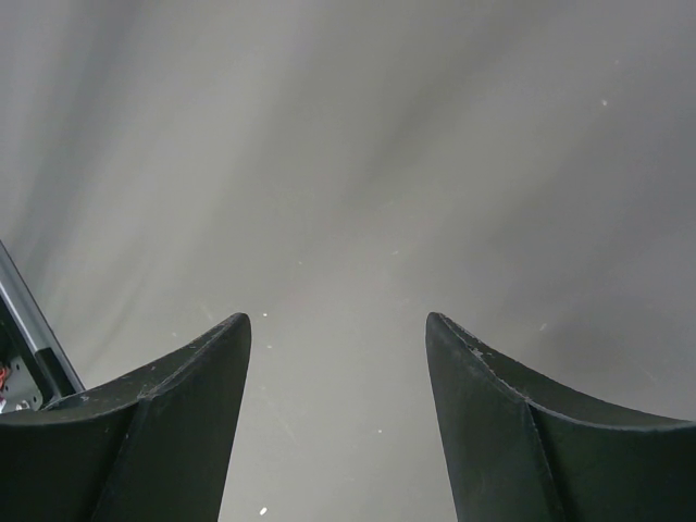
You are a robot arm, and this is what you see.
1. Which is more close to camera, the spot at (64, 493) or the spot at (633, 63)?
The spot at (64, 493).
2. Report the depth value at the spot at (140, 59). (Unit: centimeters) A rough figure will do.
~30 cm.
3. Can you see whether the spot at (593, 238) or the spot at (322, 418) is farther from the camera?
The spot at (322, 418).
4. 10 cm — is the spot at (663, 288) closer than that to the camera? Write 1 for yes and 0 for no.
0
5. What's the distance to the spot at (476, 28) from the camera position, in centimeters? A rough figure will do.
~19 cm.
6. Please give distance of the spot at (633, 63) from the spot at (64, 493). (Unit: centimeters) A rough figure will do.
~21 cm.
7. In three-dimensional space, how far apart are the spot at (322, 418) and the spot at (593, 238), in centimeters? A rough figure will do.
~18 cm.
